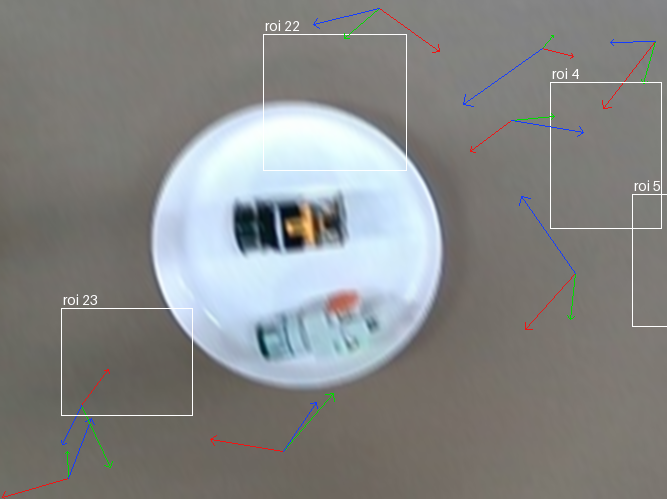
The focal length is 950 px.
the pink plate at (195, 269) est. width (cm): 19
